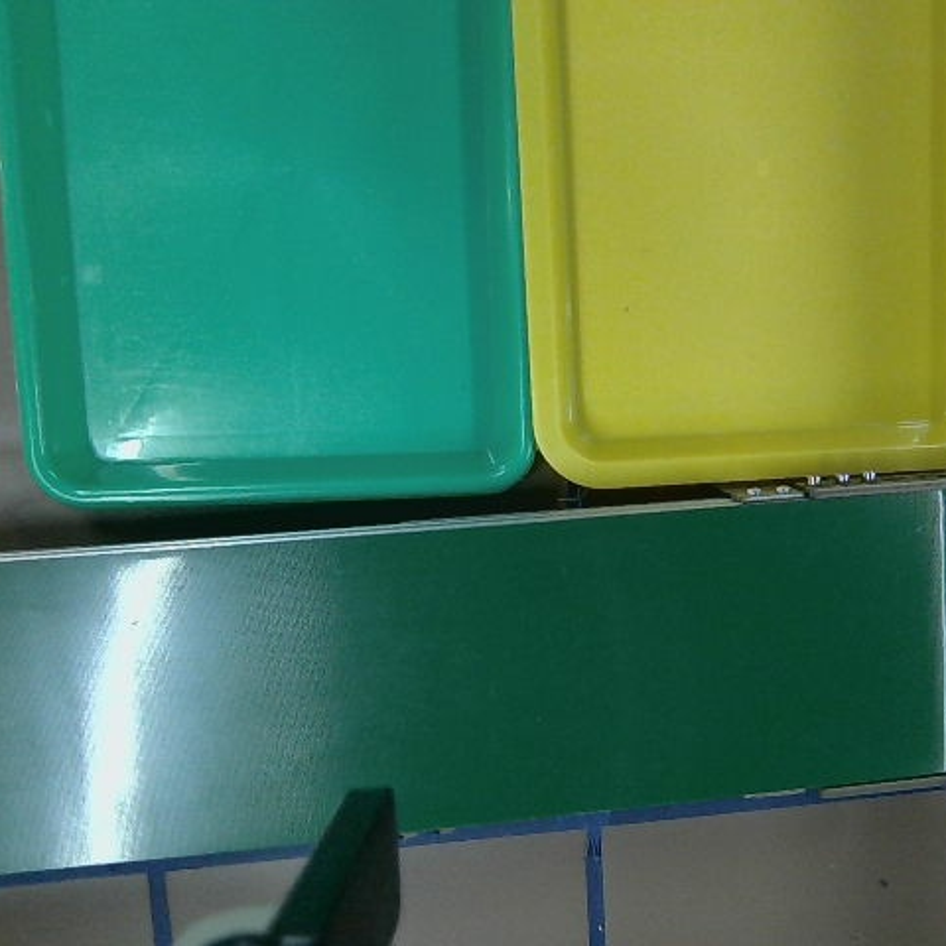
Wrist-cam up/down from the gripper axis toward the green tray located at (263, 192) - up
the green tray located at (263, 192) left/right of gripper - left
remaining fingertip advance to the green tray located at (263, 192) - 33 cm
